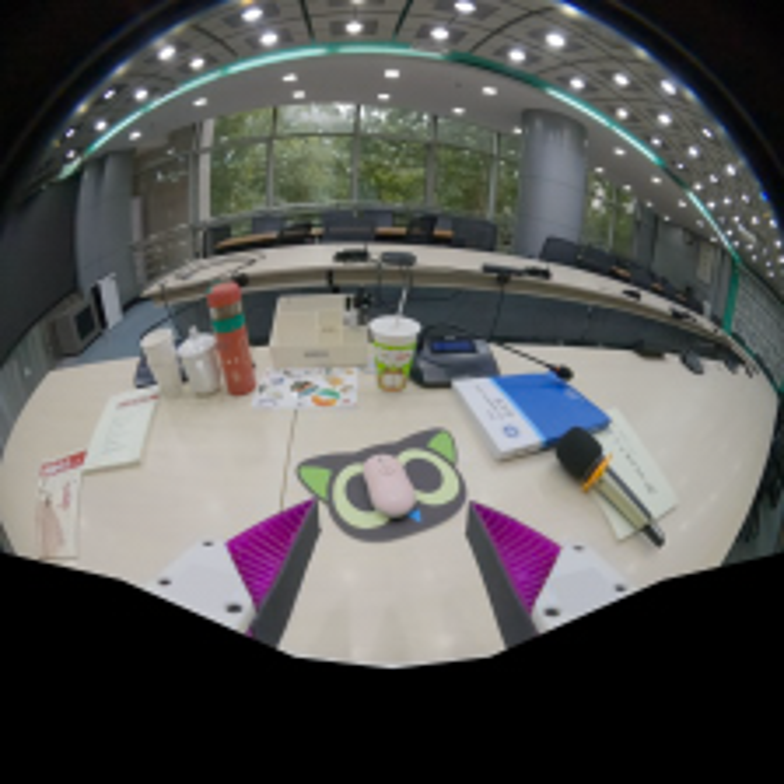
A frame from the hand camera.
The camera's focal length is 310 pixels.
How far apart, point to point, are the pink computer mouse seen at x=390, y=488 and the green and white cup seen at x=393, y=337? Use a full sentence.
The straight-line distance between the pink computer mouse seen at x=390, y=488 and the green and white cup seen at x=393, y=337 is 0.256 metres.
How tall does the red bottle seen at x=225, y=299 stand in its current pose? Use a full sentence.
The red bottle seen at x=225, y=299 rises 0.210 metres from the tabletop.
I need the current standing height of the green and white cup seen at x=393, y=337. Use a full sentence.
The green and white cup seen at x=393, y=337 rises 0.135 metres from the tabletop.
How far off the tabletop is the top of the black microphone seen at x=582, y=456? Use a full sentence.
Measured up from the tabletop, the highest point of the black microphone seen at x=582, y=456 is at 0.069 metres.
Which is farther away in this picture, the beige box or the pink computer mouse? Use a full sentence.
Between the beige box and the pink computer mouse, the greater distance from the camera belongs to the beige box.
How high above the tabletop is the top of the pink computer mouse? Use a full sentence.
The top of the pink computer mouse is 0.033 metres above the tabletop.
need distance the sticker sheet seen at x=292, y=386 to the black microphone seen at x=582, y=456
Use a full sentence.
The actual distance between the sticker sheet seen at x=292, y=386 and the black microphone seen at x=582, y=456 is close to 0.546 metres.
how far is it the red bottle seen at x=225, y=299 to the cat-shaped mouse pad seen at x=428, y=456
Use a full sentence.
distance from the red bottle seen at x=225, y=299 to the cat-shaped mouse pad seen at x=428, y=456 is roughly 0.433 metres
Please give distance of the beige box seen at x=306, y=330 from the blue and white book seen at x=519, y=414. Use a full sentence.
The vector from the beige box seen at x=306, y=330 to the blue and white book seen at x=519, y=414 has a length of 0.496 metres.
